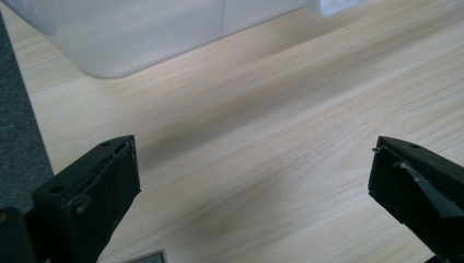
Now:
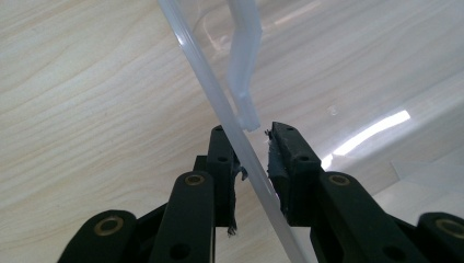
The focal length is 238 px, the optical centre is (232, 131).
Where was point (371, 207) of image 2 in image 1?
on the gripper
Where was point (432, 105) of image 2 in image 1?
out of view
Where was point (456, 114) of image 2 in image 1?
out of view
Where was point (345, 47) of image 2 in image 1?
out of view
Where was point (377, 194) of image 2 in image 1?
out of view
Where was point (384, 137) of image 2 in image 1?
out of view
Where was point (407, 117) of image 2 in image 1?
out of view
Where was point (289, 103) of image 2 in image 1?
out of view
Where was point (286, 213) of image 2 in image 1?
on the gripper
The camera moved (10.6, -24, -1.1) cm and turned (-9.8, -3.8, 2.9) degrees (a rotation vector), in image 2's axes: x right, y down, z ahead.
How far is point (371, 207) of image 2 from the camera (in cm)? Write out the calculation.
In image 1: it moves with the camera, so can't triangulate
Depth: about 6.1 cm
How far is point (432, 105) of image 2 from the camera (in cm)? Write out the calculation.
In image 1: out of view, so can't triangulate
Depth: about 17.8 cm
